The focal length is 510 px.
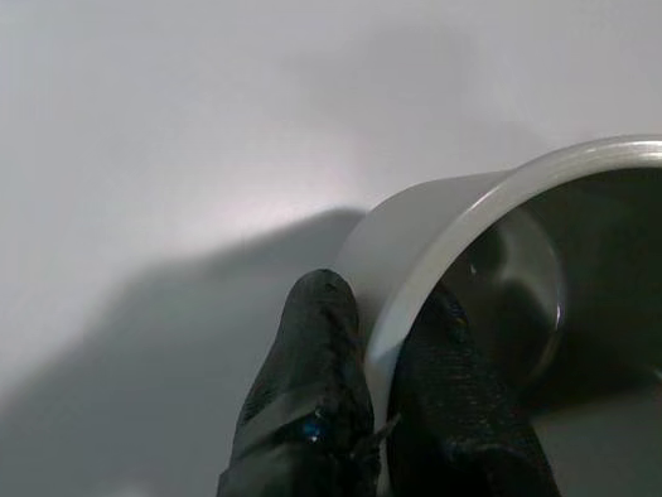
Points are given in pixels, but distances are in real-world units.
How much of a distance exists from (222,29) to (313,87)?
3.5 centimetres

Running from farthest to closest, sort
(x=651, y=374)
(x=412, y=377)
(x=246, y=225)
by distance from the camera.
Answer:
(x=246, y=225) > (x=651, y=374) > (x=412, y=377)

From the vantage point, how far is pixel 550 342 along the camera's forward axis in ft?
0.570

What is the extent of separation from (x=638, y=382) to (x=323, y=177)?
0.110m

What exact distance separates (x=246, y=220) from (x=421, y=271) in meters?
0.106

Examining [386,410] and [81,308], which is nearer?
[386,410]

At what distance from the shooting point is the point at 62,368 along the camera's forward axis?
154 millimetres

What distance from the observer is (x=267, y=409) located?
0.202 feet

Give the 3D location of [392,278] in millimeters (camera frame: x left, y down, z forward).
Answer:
(-9, 4, 76)

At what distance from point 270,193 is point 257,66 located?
4.2cm

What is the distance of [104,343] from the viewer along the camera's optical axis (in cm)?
15.7

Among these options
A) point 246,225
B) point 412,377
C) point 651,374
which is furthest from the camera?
point 246,225

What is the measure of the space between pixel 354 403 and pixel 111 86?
0.140 metres

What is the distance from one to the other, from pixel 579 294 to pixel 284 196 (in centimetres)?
9.8

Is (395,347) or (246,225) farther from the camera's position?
(246,225)

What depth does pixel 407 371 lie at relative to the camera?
0.067 meters

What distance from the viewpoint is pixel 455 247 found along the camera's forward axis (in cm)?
7.3

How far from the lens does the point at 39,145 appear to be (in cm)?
15.4

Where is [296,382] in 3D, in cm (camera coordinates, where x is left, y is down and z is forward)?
(0.4, 1.6, 6.1)

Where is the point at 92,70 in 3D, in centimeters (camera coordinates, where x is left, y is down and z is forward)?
(7.4, -5.5, 15.8)

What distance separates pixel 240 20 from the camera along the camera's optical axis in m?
0.170

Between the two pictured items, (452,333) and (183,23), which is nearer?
(452,333)

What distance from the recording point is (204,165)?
0.545 feet
